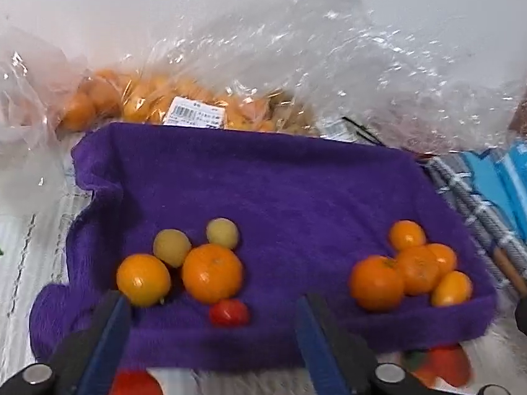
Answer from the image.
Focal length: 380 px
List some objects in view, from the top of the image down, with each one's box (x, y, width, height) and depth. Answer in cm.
- orange fruit: [84, 78, 38, 39], 39.4 cm
- orange fruit: [122, 82, 32, 40], 39.3 cm
- orange fruit: [59, 91, 38, 40], 36.7 cm
- purple towel: [30, 123, 465, 248], 34.1 cm
- orange fruit: [389, 220, 38, 32], 30.5 cm
- orange fruit: [181, 243, 62, 62], 24.1 cm
- orange fruit: [426, 243, 32, 34], 28.4 cm
- orange fruit: [395, 246, 45, 50], 27.0 cm
- orange fruit: [116, 253, 55, 54], 23.0 cm
- orange fruit: [349, 255, 55, 57], 25.2 cm
- orange fruit: [430, 271, 43, 35], 26.2 cm
- red tomato: [209, 298, 41, 29], 23.0 cm

